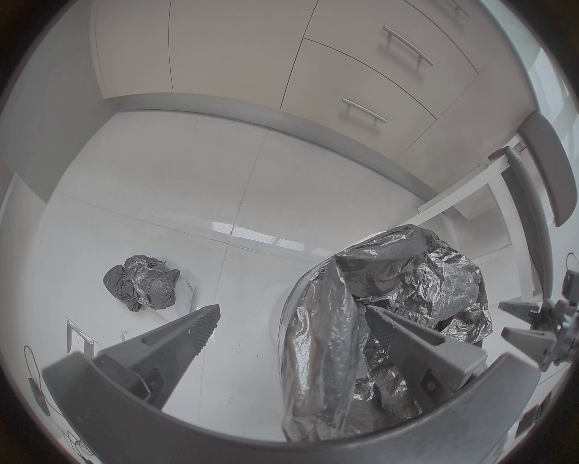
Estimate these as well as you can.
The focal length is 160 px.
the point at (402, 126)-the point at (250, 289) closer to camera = point at (250, 289)
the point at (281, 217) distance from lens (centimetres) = 39.4
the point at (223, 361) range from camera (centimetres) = 23.9
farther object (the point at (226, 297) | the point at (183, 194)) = point at (183, 194)
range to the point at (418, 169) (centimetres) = 49.0
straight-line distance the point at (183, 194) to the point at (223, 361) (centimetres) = 38.6
